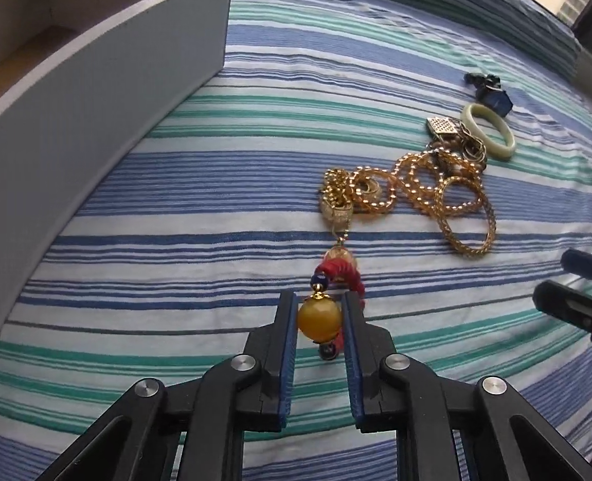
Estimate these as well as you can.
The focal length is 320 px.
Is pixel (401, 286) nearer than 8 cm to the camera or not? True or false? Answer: false
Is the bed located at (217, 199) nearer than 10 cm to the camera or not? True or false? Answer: false
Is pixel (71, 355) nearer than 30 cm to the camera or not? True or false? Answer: true
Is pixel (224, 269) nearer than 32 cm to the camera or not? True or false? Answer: true
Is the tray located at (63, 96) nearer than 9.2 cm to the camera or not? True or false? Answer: false
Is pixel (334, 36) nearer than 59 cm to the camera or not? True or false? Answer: true
